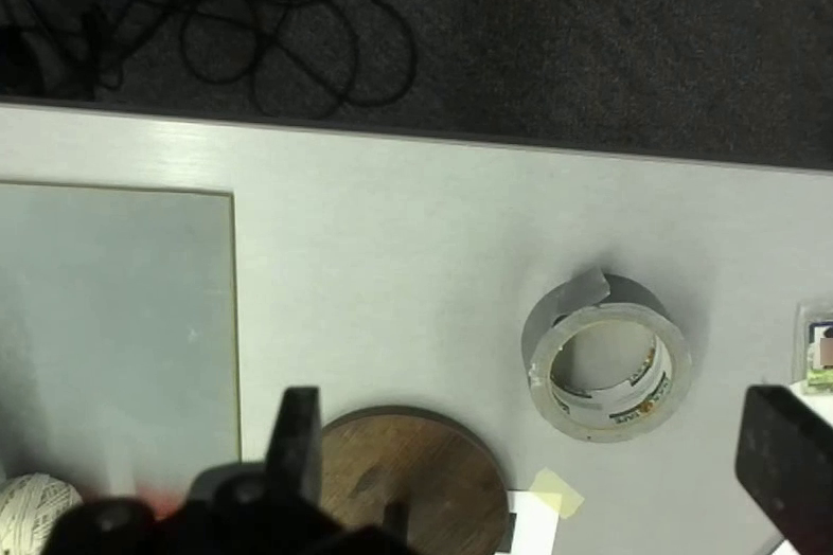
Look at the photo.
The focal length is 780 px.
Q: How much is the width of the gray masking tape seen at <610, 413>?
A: 0.097 m
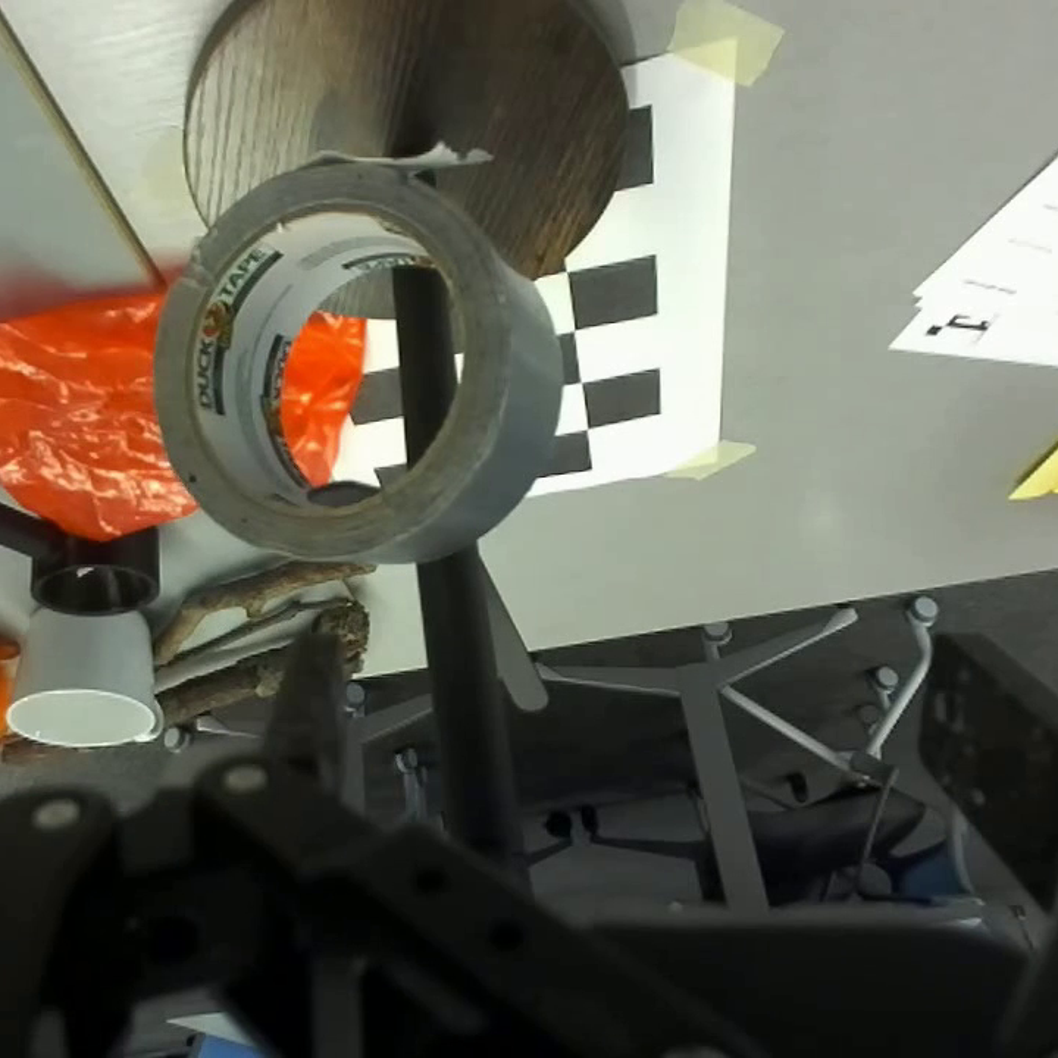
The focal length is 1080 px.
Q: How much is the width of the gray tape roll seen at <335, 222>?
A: 0.108 m
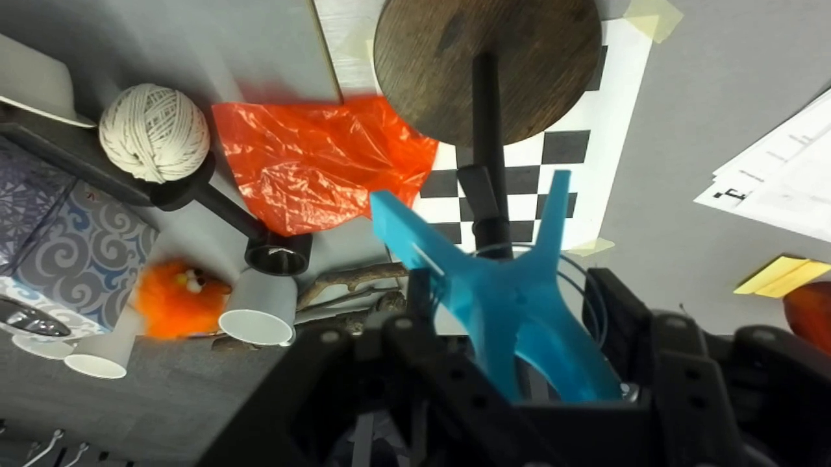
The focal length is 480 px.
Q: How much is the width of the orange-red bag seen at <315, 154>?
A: 0.186 m
